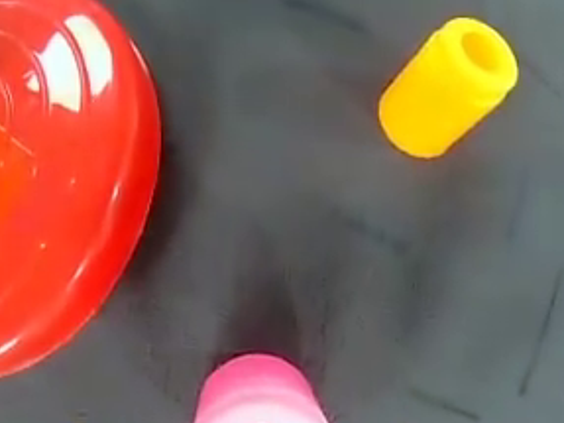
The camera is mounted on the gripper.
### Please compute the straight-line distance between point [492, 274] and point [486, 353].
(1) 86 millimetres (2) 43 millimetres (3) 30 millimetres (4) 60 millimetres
3

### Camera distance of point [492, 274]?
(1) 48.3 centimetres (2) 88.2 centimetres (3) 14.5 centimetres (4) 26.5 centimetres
3

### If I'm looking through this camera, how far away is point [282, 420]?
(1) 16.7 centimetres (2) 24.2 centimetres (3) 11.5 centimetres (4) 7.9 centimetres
4

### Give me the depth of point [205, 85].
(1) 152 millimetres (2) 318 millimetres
1

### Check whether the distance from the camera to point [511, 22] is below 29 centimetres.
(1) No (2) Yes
2

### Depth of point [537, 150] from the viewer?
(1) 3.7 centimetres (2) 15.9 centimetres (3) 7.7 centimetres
2

